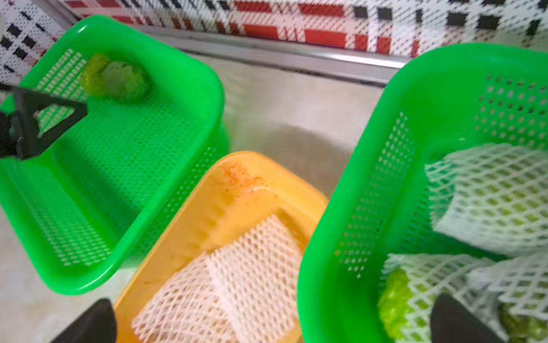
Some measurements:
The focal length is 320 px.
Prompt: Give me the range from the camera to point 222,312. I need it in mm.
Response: Roughly 338 mm

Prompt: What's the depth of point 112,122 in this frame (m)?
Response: Roughly 0.52 m

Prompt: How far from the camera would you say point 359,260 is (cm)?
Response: Roughly 29 cm

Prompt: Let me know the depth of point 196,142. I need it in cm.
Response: Roughly 33 cm

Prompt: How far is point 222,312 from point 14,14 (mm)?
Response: Roughly 742 mm

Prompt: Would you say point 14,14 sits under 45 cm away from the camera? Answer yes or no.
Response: No

